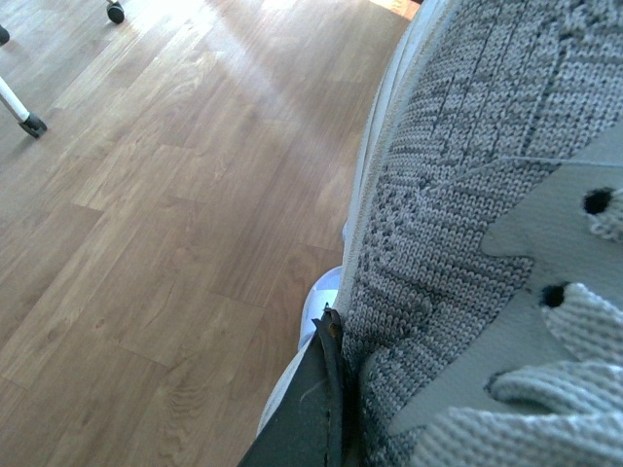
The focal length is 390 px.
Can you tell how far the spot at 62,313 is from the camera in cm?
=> ~69.6 centimetres
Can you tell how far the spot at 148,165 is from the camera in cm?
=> ~84.5 centimetres
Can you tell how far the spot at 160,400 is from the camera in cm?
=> ~57.3 centimetres
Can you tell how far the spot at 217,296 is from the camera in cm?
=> ~63.7 centimetres
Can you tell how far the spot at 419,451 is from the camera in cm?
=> ~6.3 centimetres
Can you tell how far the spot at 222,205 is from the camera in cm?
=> ~73.2 centimetres
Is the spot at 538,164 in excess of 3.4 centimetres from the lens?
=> Yes
